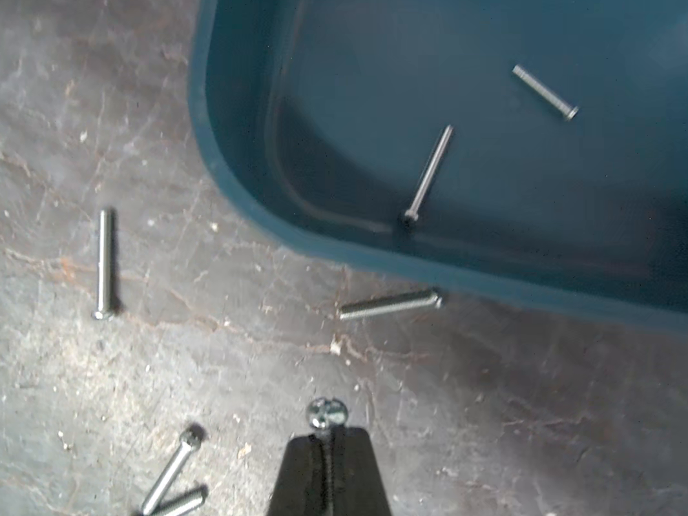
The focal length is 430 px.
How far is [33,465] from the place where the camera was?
0.601ft

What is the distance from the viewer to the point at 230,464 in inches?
7.40

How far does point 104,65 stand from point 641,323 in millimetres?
228

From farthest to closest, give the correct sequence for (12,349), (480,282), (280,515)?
(12,349)
(480,282)
(280,515)

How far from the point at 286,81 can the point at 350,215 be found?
0.06 m

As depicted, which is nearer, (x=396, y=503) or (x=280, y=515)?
(x=280, y=515)

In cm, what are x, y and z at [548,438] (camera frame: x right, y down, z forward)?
(8.8, 7.1, 19.6)

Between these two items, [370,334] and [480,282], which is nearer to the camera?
[480,282]

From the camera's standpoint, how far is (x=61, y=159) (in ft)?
0.61

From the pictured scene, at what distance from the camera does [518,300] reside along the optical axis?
5.03 inches

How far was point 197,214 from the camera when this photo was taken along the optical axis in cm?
19.0

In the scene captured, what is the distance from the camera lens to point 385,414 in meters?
0.19

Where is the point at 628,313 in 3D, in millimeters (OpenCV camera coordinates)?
(82, 14, 130)

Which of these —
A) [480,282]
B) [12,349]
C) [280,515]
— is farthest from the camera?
[12,349]

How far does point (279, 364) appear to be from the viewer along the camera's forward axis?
7.49 inches

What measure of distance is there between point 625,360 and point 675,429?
0.112 ft

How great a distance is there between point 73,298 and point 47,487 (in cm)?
7.4

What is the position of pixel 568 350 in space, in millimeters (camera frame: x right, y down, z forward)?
(98, 37, 198)

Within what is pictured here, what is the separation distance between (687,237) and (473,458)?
0.431 ft

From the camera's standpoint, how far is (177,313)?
18.8 centimetres

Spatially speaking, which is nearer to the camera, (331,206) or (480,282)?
(480,282)

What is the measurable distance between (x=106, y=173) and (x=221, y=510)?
0.474 ft

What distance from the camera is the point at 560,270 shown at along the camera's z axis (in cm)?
19.4
